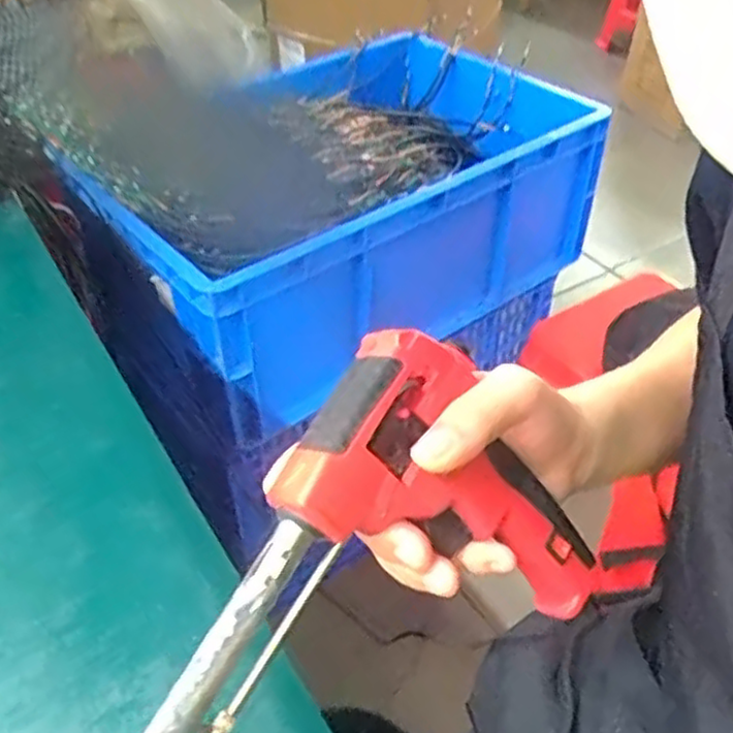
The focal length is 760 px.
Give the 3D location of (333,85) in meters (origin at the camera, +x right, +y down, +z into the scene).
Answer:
(-0.046, -0.398, 1.070)

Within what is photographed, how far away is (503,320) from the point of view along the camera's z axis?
1066mm

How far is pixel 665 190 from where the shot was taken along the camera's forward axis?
7.277ft

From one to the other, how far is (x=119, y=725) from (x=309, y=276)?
20.60 inches

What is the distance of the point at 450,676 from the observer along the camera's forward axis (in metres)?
0.60

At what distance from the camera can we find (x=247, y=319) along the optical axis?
28.94 inches

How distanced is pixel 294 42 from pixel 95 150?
33.34 inches

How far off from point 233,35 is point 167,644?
1.90m

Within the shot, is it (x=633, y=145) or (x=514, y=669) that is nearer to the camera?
(x=514, y=669)

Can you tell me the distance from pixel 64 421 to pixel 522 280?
0.76 meters

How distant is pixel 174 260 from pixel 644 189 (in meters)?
1.79

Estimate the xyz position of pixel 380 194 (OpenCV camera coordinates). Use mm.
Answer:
(16, -199, 873)

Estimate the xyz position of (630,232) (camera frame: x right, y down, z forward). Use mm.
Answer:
(773, -392, 2214)

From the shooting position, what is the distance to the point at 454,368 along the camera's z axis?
0.969 ft

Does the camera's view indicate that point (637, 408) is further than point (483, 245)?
No

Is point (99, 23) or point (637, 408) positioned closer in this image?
point (637, 408)

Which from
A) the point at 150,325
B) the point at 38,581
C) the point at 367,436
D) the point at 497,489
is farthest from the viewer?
the point at 150,325

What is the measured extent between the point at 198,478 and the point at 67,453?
0.52m

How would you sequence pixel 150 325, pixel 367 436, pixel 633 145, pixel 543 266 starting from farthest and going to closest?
1. pixel 633 145
2. pixel 543 266
3. pixel 150 325
4. pixel 367 436

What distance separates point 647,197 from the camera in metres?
2.21

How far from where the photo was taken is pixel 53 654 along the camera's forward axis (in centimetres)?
32.2

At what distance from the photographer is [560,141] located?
3.069 feet

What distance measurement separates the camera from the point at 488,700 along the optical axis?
49.2 cm
